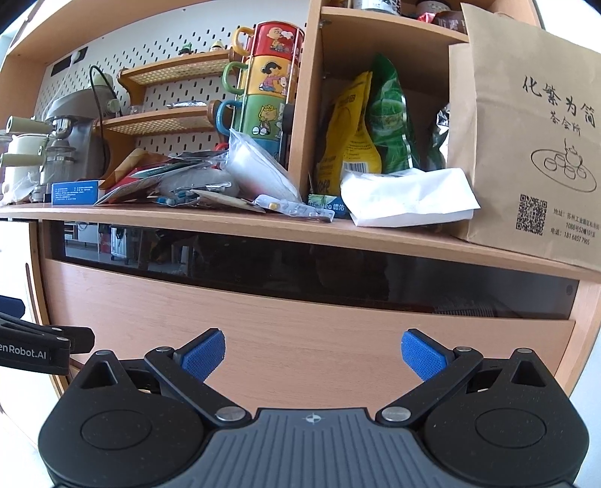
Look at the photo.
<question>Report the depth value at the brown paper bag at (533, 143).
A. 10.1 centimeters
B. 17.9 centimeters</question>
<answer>B. 17.9 centimeters</answer>
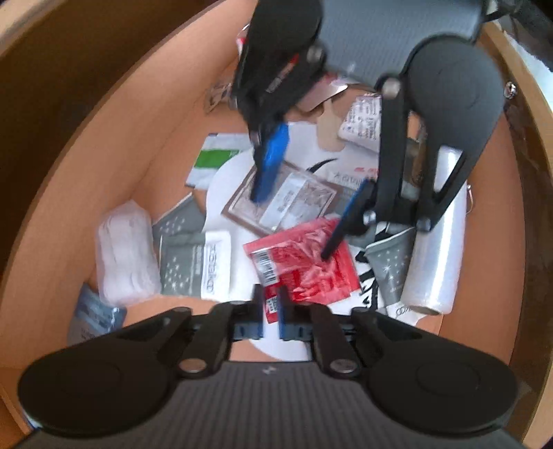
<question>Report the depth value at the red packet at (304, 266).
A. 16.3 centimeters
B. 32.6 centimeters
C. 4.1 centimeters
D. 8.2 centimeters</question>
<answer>A. 16.3 centimeters</answer>
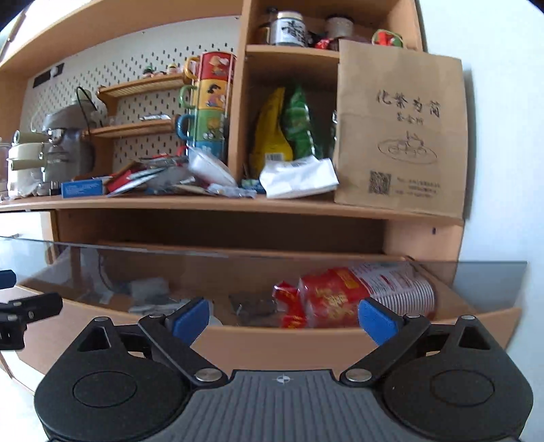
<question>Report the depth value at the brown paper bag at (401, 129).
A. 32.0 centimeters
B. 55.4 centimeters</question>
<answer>A. 32.0 centimeters</answer>
